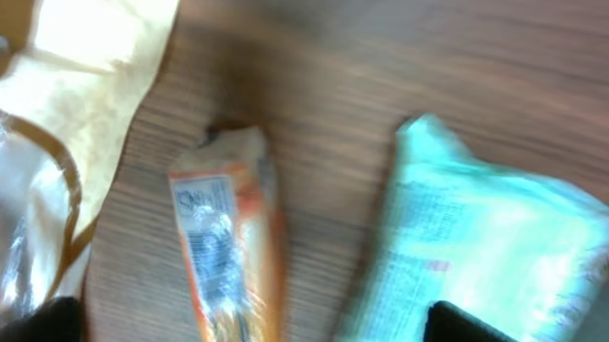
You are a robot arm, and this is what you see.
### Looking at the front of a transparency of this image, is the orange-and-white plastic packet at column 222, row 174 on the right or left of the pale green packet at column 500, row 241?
left

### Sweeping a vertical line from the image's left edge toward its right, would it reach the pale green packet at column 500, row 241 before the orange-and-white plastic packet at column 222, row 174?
no

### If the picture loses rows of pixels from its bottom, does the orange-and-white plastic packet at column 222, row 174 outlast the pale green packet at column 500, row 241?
yes

